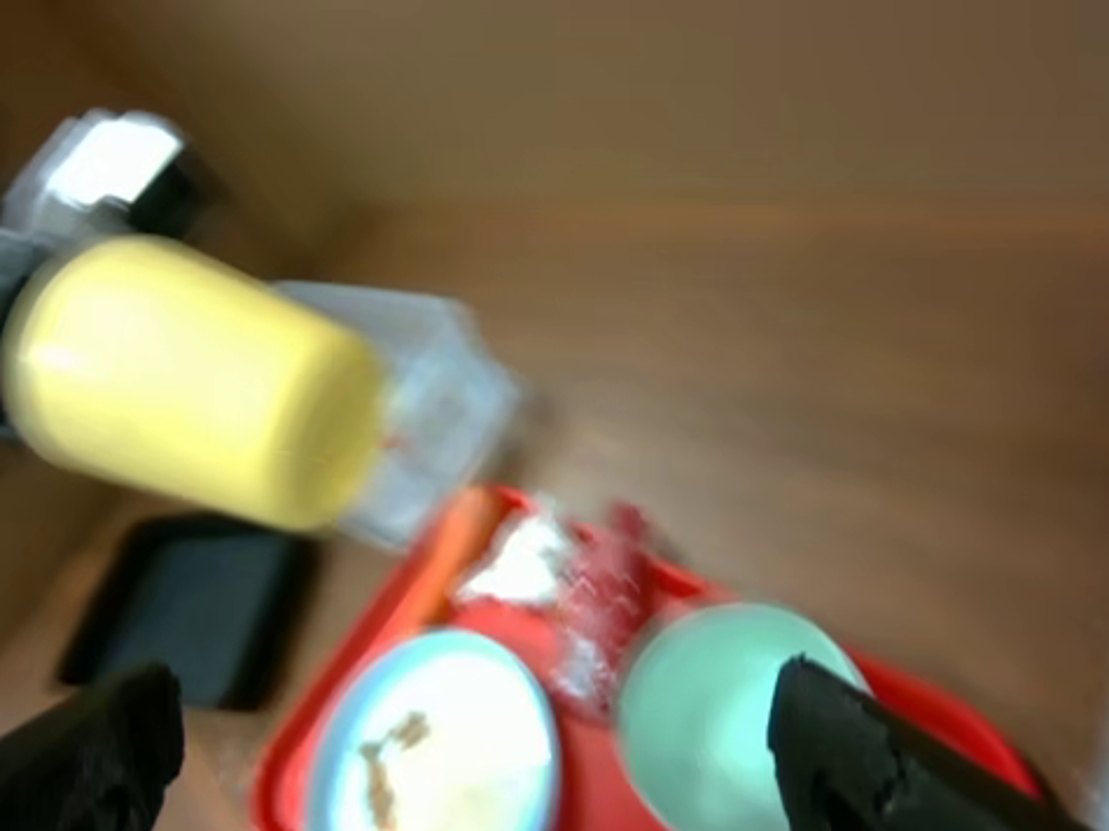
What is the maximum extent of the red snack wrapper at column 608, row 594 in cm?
12.6cm

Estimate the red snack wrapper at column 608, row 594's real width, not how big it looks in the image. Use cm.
5.3cm

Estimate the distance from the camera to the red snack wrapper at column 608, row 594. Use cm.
46.3cm

